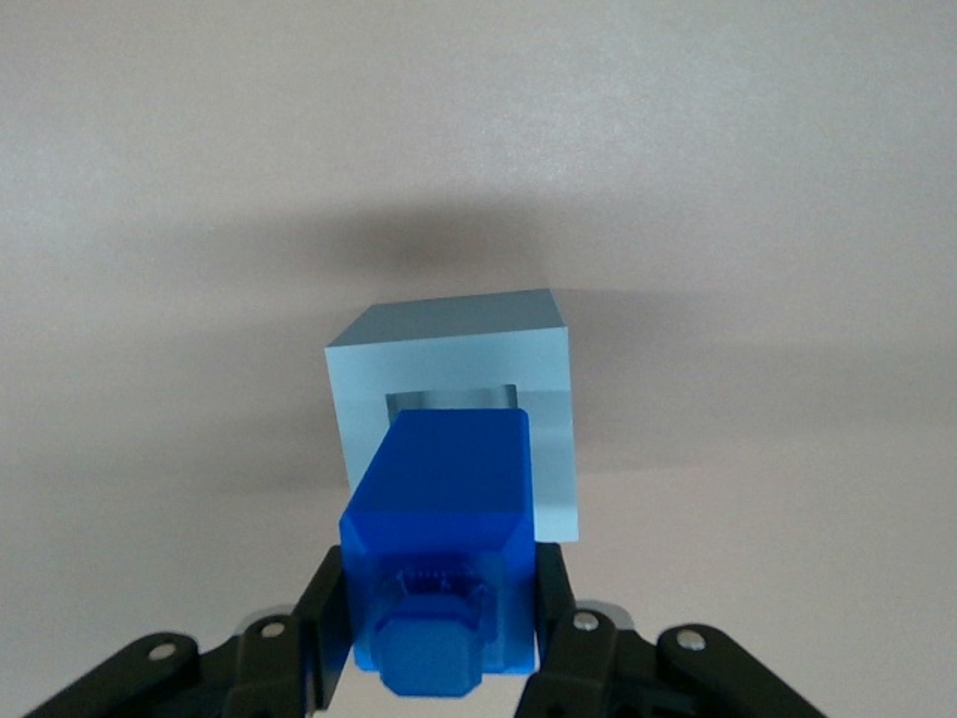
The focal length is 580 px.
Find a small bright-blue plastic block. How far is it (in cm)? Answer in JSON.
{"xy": [437, 527], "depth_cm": 13.3}
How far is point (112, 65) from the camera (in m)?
0.261
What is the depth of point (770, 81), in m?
0.256
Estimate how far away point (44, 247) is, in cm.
28.6
